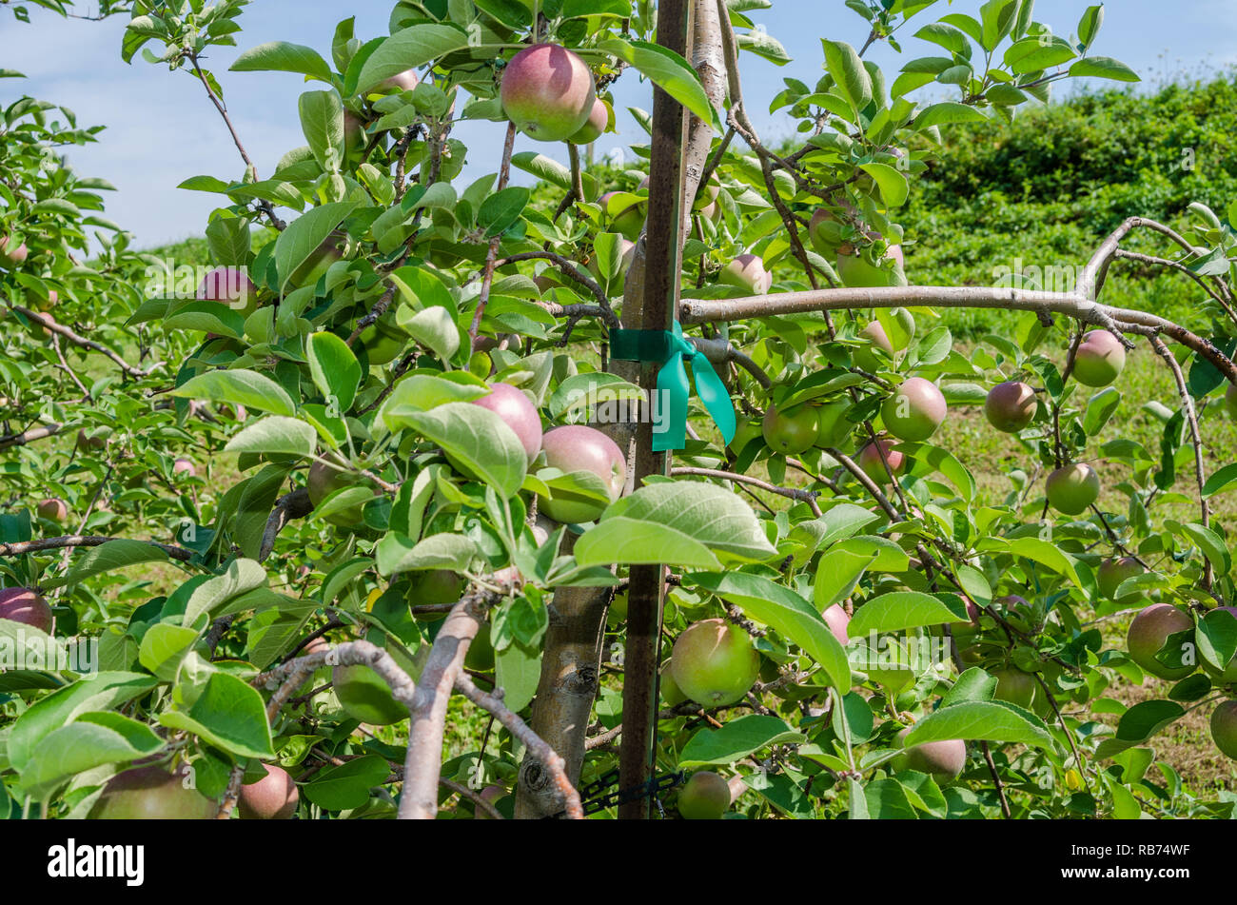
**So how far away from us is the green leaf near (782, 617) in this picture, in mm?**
706 millimetres

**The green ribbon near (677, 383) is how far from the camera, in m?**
0.869 metres

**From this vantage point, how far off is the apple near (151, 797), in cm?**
65.3 centimetres

